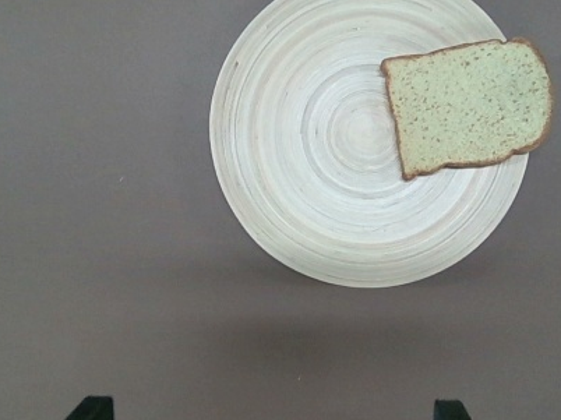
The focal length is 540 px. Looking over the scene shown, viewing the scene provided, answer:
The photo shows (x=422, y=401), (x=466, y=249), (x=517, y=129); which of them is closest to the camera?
(x=517, y=129)

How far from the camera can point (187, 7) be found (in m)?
0.534

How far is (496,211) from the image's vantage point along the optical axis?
51.0cm

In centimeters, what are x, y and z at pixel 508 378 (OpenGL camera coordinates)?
(23.4, -17.3, -54.1)

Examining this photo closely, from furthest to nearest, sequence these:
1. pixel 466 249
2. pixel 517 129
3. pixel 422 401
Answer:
pixel 422 401, pixel 466 249, pixel 517 129

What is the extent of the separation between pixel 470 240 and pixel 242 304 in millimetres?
238

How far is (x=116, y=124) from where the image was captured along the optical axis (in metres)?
0.552

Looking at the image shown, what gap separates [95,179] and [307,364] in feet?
0.948

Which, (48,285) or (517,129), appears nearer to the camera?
(517,129)

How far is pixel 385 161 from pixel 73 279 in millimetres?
344

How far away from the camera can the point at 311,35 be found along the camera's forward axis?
20.60 inches

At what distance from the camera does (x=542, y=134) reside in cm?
47.6

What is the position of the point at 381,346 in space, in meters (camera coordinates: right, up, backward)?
(0.104, -0.141, -0.552)

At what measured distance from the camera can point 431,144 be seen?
50.3cm

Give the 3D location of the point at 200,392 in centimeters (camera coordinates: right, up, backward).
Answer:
(-8.4, -19.2, -57.3)

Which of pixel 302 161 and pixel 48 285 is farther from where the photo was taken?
pixel 48 285

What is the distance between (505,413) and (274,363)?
0.803ft

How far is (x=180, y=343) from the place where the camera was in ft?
1.869

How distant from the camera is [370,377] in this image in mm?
556

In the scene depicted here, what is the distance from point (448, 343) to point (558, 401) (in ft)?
0.419

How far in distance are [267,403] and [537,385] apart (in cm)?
27.9

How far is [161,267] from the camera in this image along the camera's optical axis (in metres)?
0.564

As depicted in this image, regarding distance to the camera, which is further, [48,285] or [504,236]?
[48,285]
